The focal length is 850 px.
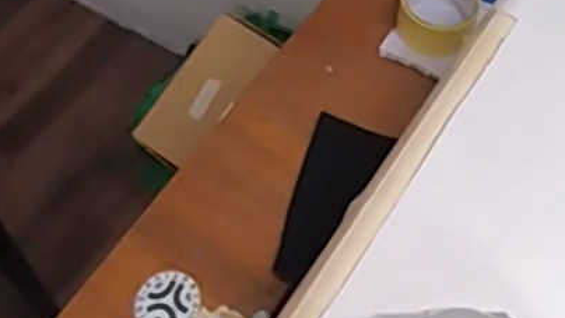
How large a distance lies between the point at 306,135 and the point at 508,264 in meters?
0.31

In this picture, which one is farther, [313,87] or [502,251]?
[313,87]

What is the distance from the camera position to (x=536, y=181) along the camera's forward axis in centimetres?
65.5

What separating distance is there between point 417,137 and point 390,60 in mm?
267

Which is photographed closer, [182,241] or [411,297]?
[411,297]

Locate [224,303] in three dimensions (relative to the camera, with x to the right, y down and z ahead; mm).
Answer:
(-53, 132, 794)

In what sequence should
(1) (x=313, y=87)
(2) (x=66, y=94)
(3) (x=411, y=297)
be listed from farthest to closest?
(2) (x=66, y=94) → (1) (x=313, y=87) → (3) (x=411, y=297)

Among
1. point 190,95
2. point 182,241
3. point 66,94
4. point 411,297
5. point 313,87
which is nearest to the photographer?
point 411,297

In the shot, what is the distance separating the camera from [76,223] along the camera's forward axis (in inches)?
69.42

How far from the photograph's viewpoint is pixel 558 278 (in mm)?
621

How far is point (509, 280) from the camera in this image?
2.035ft

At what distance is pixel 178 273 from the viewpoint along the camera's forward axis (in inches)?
31.96

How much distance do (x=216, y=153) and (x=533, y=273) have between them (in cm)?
35.8

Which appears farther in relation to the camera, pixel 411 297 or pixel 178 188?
pixel 178 188

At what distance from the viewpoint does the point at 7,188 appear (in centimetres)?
179.4

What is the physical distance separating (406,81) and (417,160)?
269 millimetres

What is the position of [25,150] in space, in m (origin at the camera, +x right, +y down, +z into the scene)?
(-0.540, -0.019, 1.840)

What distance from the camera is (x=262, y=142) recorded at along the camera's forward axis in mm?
872

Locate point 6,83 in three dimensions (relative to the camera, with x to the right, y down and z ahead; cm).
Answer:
(-61.0, -16.8, 192.4)

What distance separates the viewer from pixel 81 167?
71.33 inches

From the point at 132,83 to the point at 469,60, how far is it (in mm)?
1277

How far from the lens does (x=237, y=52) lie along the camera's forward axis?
56.88 inches

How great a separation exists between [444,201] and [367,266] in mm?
81
